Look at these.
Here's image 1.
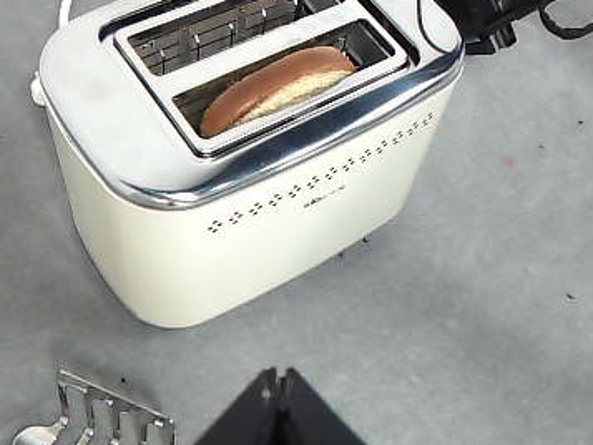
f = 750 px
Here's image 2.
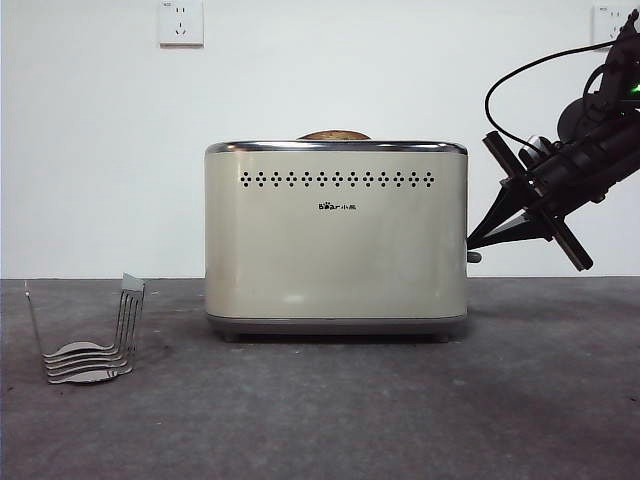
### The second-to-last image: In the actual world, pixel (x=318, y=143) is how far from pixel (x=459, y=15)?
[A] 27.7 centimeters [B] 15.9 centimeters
[A]

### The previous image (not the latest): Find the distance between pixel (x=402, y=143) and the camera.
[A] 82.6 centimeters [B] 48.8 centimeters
[B]

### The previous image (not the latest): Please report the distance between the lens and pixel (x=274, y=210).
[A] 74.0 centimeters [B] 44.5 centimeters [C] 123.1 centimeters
[B]

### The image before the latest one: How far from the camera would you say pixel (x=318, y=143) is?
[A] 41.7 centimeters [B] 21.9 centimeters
[A]

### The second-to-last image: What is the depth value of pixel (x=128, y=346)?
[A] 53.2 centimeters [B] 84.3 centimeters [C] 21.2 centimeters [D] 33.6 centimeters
[A]

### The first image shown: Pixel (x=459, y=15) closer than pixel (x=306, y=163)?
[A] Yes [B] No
[B]

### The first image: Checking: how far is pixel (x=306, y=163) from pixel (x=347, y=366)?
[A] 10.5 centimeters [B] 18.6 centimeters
[B]

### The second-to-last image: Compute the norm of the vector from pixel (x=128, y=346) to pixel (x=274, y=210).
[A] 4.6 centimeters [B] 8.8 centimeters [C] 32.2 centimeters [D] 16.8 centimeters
[D]

